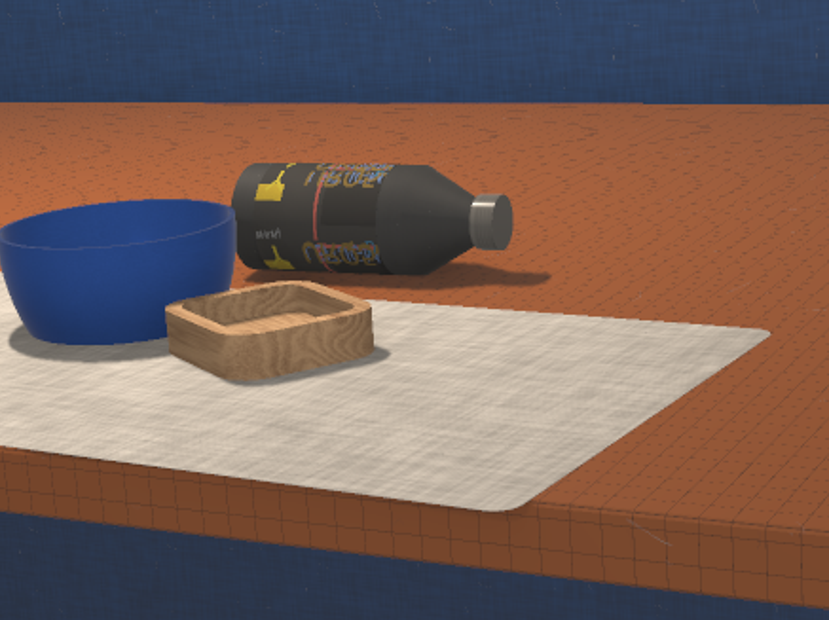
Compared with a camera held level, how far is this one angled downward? ~14°.
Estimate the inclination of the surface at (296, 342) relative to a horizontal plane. ~90°.
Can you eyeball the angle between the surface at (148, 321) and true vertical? ~20°.
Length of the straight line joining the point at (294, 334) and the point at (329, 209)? ~17.8cm.
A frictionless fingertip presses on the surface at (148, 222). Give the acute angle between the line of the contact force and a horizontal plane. ~5°.
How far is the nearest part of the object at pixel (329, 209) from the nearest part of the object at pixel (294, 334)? ~7.9cm.
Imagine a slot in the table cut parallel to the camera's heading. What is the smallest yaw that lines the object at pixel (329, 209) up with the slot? ~64°.
